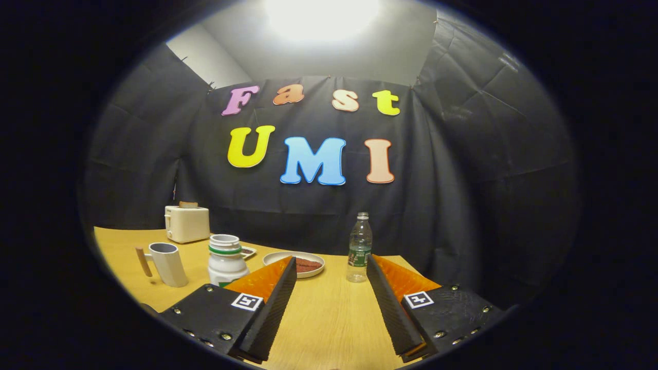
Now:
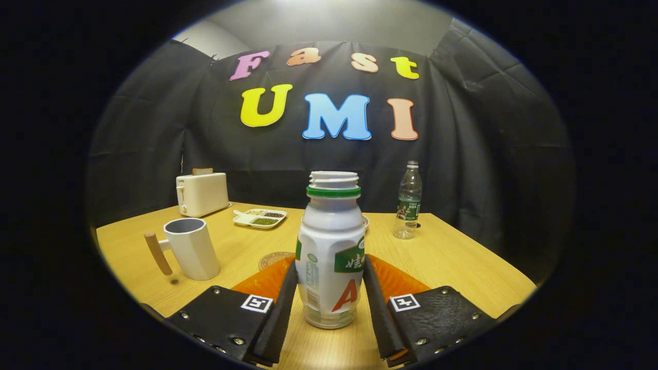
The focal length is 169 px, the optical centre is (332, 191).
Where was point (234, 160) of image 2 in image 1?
[218, 197]
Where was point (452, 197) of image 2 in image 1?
[428, 236]
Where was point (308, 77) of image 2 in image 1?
[290, 118]
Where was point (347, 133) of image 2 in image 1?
[321, 178]
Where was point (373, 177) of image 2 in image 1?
[346, 221]
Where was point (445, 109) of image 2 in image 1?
[423, 147]
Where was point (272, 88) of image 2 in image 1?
[257, 129]
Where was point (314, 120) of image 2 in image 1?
[292, 165]
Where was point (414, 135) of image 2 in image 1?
[390, 178]
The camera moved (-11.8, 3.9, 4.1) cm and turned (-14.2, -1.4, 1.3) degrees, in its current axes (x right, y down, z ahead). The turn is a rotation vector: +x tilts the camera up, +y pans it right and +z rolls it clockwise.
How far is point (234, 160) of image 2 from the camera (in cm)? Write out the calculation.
Same point in image 1: (218, 197)
Lens distortion: too large to triangulate
Depth by eye ≈ 89.6 cm
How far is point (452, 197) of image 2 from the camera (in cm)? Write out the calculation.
Same point in image 1: (428, 236)
Lens distortion: too large to triangulate
Depth by eye ≈ 77.2 cm
